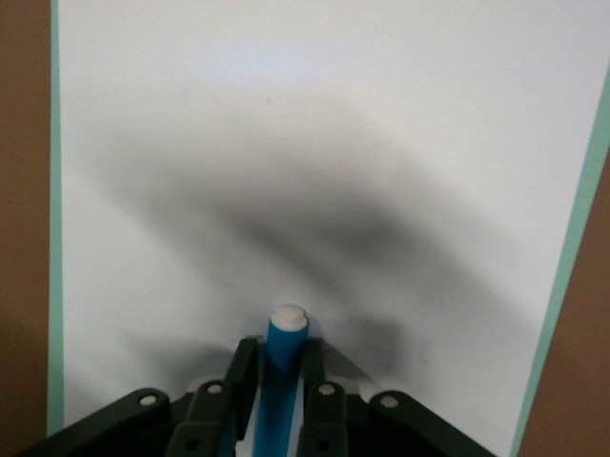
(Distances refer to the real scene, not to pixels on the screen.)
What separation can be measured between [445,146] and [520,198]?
37 millimetres

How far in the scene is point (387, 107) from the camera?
14.3cm

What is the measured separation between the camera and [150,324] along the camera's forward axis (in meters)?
0.167

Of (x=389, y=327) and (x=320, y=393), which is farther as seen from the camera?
(x=389, y=327)

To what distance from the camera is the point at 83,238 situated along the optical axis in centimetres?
16.2

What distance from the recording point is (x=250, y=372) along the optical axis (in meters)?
0.144

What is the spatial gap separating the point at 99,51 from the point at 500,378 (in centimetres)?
21.7

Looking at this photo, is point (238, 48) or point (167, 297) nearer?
point (238, 48)

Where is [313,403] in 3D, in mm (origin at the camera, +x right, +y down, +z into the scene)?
(2, 53, 112)

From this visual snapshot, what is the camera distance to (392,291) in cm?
15.6

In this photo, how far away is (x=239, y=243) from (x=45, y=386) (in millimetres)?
123

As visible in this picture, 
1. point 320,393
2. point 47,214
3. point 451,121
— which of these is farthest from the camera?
point 47,214

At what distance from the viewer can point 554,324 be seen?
6.06 inches

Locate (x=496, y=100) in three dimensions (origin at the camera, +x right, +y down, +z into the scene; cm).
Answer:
(7.2, -5.0, 14.0)

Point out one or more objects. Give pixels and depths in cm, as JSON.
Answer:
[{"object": "blue marker", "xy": [284, 376], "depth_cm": 15.3}]

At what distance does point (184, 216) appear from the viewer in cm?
15.6

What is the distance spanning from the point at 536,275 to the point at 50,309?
215mm

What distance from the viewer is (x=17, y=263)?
0.168 m
